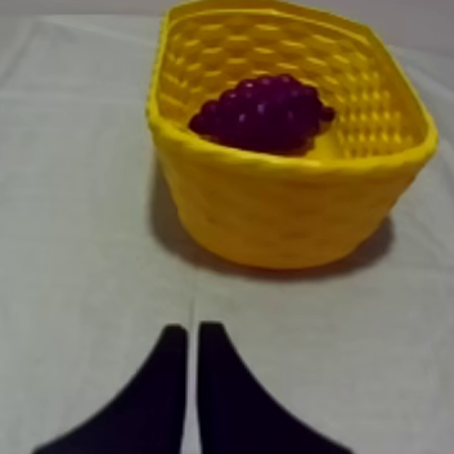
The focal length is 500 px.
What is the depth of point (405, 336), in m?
0.30
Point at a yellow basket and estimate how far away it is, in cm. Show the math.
Pixel: (281, 211)
Opposite edges: (148, 110), (422, 164)
Size in pixels = sqrt((422 - 148)^2 + (164 - 110)^2) = 279 px
True size ≈ 15.4 cm
Depth = focal length * true size / size in pixels = 500 * 15.4 / 279 = 27.6 cm
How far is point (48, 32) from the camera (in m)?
0.55
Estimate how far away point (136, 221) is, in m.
0.35
